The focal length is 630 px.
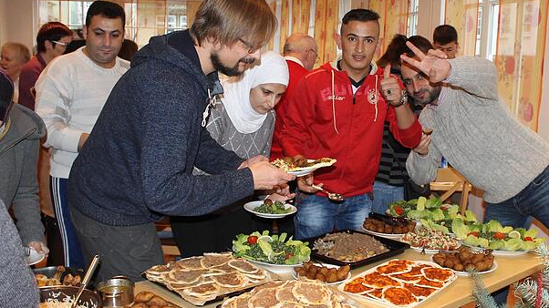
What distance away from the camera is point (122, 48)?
4.62 meters

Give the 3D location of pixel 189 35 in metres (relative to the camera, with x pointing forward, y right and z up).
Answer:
(1.93, -0.26, 0.36)

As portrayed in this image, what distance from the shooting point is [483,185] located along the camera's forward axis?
2741mm

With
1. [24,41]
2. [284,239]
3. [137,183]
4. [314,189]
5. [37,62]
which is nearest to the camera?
[137,183]

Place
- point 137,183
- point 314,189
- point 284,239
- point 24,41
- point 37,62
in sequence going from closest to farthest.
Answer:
1. point 137,183
2. point 284,239
3. point 314,189
4. point 37,62
5. point 24,41

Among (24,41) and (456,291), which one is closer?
(456,291)

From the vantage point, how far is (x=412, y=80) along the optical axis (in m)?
2.77

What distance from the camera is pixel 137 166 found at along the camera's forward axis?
1901 millimetres

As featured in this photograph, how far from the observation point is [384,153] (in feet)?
11.4

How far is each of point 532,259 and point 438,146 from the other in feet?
2.20

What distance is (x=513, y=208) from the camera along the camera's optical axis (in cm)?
280

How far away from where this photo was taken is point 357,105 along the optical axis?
3.02 metres

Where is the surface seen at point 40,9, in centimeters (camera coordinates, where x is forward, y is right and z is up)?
(1593, -580, 358)

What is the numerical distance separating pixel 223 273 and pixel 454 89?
4.64 feet

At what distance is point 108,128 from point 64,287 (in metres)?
0.54

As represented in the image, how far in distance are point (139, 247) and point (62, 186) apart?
1.04 metres

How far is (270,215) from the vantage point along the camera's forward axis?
8.47 feet

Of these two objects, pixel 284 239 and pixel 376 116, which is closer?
pixel 284 239

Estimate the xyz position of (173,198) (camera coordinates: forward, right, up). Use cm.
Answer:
(180, -29, -13)

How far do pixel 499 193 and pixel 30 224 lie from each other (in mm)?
1906

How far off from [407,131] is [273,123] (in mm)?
638

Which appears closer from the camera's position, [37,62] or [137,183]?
[137,183]

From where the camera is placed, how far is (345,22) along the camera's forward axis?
3012mm
